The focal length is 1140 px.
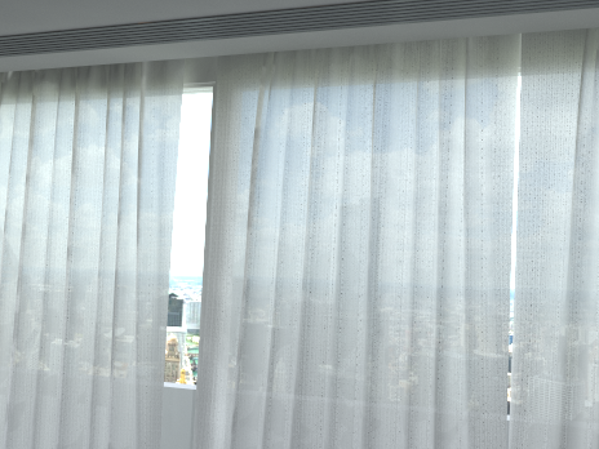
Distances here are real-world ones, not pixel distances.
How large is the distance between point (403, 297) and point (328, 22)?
96 cm

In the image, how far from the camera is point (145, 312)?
171 inches

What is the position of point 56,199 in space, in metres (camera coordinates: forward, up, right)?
(4.56, 0.10, -0.99)

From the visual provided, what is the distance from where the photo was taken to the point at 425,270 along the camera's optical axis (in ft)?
12.7

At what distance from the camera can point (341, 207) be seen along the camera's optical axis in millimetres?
3997

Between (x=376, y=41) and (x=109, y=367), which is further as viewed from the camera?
(x=109, y=367)

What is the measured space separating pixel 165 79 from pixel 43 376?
1285 millimetres

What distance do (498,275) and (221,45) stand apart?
124cm

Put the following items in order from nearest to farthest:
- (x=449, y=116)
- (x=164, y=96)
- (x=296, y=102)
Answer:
(x=449, y=116)
(x=296, y=102)
(x=164, y=96)

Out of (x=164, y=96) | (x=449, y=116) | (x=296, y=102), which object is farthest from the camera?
(x=164, y=96)

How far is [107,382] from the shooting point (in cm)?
441

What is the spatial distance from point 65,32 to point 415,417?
1.76 metres

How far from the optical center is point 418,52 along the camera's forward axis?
3.93 m

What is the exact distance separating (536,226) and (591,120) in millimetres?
367

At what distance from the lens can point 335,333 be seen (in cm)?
396

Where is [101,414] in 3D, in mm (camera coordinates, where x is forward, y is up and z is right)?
(4391, -743, -771)

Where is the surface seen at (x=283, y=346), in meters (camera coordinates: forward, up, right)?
(4.06, -0.43, -0.06)

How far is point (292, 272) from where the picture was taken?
409cm

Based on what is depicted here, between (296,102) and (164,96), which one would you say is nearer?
(296,102)

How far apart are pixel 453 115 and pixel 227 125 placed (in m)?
0.85

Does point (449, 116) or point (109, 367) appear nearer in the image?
point (449, 116)

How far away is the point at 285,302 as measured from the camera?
4068 mm

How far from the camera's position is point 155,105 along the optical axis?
14.5 ft
